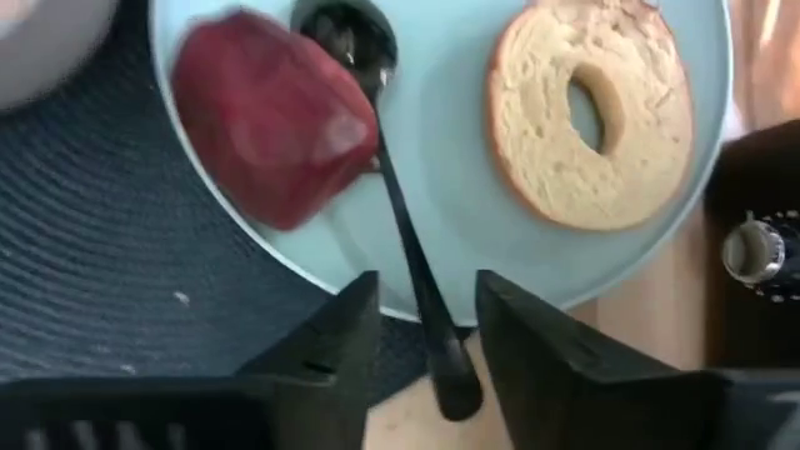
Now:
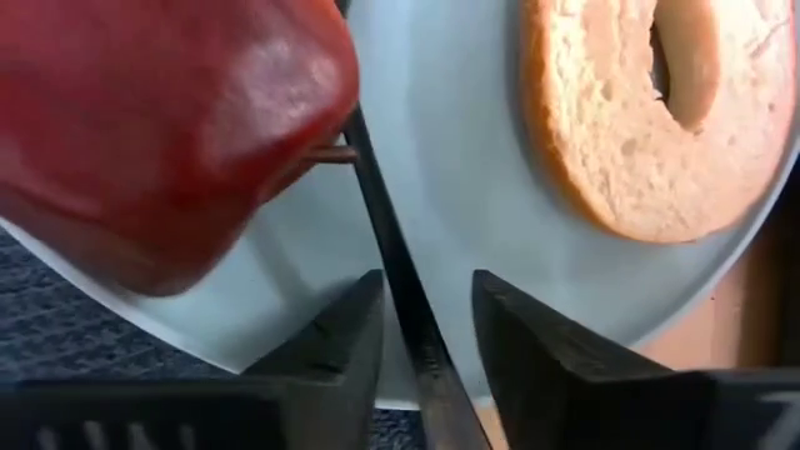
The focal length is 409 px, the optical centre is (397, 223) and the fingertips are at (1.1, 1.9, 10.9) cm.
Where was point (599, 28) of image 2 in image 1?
[531, 96]
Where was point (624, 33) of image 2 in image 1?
[548, 98]
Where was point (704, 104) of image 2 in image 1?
[616, 139]
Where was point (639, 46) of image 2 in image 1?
[559, 106]
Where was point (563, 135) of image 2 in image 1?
[508, 159]
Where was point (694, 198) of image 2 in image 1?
[614, 199]
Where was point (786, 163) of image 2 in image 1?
[697, 177]
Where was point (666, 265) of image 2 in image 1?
[600, 247]
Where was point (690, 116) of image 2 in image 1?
[608, 147]
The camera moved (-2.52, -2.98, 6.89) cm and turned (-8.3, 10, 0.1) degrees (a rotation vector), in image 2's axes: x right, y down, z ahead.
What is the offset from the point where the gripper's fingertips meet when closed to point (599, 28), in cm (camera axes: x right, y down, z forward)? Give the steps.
In image 1: (531, 96)
Lens distortion: small
Without the rotation = (531, 96) rotated by (8.3, -10, -0.1) degrees = (460, 34)
Disparity in x = 460 - 599 = -139 px
Pixels from centre = 460 - 397 = 63 px
Depth = (focal length * move right - pixels from centre * move ahead) / disparity = (409 * (-2.52) - 63 * 6.89) / (-139) = (-1030.68 - 434.07) / (-139) = -1464.75 / (-139) = 10.5 cm
Right of the camera = (x - centre x) * depth / focal length = (599 - 397) * 10.5 / 409 = 5.2 cm
Down from the camera = (y - centre y) * depth / focal length = (28 - 223) * 10.5 / 409 = -5.0 cm
Offset = (right, down, depth) - fingertips = (5.2, -5.0, 10.5) - (1.1, 1.9, 10.9) = (4.1, -6.9, -0.4) cm
Between the fingers? no
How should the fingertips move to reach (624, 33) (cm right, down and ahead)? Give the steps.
In image 1: (548, 98)
Lens distortion: small
Without the rotation = (548, 98) rotated by (8.3, -10, -0.1) degrees = (477, 37)
Disparity in x = 477 - 624 = -147 px
Pixels from centre = 477 - 397 = 80 px
Depth = (focal length * move right - pixels from centre * move ahead) / disparity = (409 * (-2.52) - 80 * 6.89) / (-147) = (-1030.68 - 551.2) / (-147) = -1581.88 / (-147) = 10.8 cm
Right of the camera = (x - centre x) * depth / focal length = (624 - 397) * 10.8 / 409 = 6.0 cm
Down from the camera = (y - centre y) * depth / focal length = (33 - 223) * 10.8 / 409 = -5.0 cm
Offset = (right, down, depth) - fingertips = (6.0, -5.0, 10.8) - (1.1, 1.9, 10.9) = (4.9, -6.9, -0.1) cm
Between the fingers? no
